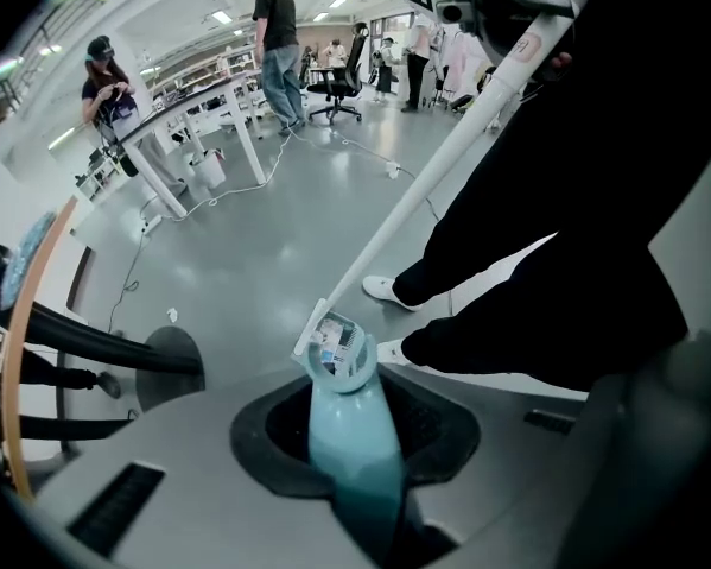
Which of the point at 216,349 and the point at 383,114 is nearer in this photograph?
the point at 216,349

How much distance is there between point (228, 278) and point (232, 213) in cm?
52.2

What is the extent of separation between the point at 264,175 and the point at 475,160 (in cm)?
201.8

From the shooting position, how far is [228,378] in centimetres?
63.0

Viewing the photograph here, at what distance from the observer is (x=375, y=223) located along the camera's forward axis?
3.277ft

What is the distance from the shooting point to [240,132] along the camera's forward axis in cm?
76.9

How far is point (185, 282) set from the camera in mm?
804

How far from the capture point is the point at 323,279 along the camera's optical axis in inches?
33.07

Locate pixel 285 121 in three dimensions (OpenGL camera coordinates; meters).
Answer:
(-0.773, 1.803, -1.480)

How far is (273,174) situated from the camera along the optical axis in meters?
1.20

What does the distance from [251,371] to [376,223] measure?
977mm

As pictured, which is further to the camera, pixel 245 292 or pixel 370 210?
pixel 370 210

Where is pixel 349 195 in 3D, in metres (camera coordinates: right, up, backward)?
(-0.038, 0.584, -1.096)

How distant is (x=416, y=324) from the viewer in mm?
769

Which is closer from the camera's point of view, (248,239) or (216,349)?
(216,349)

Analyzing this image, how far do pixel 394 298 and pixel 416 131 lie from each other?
2120 millimetres

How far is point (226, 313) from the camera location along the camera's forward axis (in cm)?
74.9

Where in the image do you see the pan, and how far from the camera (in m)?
(338, 352), 0.705 m
